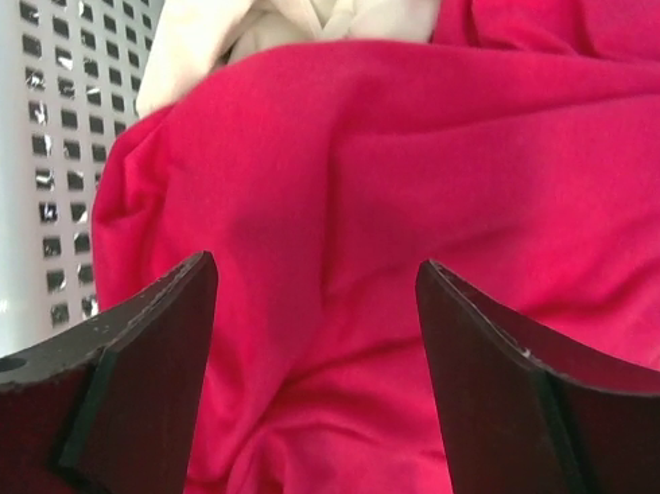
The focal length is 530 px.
If a hand at the photo's centre retreats from the white basket @ (31,263), does it go left or right? -> right
If you ran np.flipud on the photo, which side would the white basket @ (31,263) appear on, right or left? -> left
Which side of the image is free of the red cloth @ (540,150), right or left? -> left
